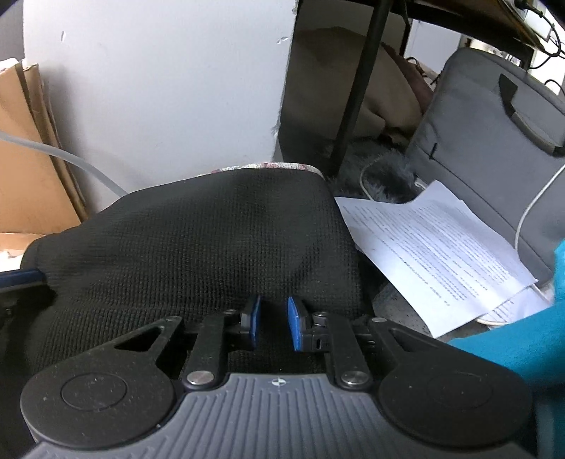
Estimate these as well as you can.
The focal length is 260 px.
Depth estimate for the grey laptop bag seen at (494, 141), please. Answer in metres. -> From where the picture was taken, the grey laptop bag seen at (494, 141) is about 0.305 metres away.
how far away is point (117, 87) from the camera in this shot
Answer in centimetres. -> The z-distance from the camera to point (117, 87) is 14.8 centimetres.
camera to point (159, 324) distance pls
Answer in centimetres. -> From where the picture was taken, point (159, 324) is about 8.3 centimetres away.
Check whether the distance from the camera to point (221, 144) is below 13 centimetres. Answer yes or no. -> no
